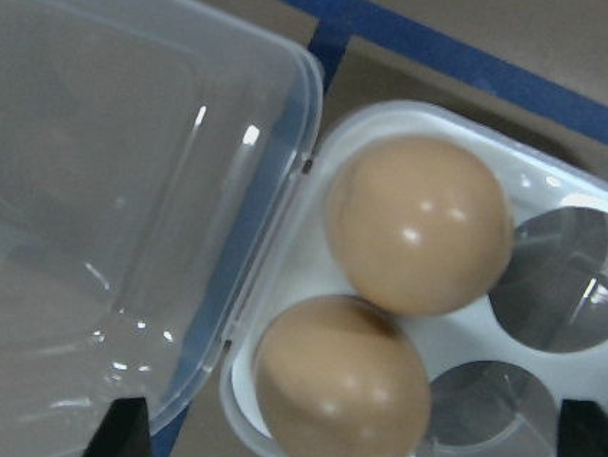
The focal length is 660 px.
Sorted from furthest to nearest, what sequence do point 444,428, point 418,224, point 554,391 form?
1. point 444,428
2. point 554,391
3. point 418,224

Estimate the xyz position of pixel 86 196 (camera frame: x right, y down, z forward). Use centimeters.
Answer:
(-6.4, -1.0, 19.5)

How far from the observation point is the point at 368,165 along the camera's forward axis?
0.470 feet

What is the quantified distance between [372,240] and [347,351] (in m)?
0.027

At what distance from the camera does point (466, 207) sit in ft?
0.443

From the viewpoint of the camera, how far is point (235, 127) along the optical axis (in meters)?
0.191

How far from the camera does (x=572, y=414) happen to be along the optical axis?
135mm

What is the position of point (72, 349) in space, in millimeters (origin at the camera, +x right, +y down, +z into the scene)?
(-73, 38, 209)

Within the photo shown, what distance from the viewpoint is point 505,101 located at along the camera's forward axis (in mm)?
191

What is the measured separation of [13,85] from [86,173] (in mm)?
32

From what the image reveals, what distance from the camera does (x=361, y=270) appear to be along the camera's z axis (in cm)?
14.7

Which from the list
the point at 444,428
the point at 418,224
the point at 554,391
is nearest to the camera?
the point at 418,224

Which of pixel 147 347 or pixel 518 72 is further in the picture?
pixel 147 347

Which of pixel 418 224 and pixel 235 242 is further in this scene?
pixel 235 242

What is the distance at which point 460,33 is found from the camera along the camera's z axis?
18.6cm

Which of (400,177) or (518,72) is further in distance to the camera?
(518,72)

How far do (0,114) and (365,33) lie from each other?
106 millimetres

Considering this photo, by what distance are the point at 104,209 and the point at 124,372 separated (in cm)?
5.4

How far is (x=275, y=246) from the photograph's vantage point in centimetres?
16.7

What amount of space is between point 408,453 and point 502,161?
0.072m

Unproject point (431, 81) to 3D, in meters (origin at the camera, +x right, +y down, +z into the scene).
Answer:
(0.036, -0.042, 0.189)

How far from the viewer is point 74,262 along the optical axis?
7.88 inches

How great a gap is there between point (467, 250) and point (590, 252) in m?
0.074
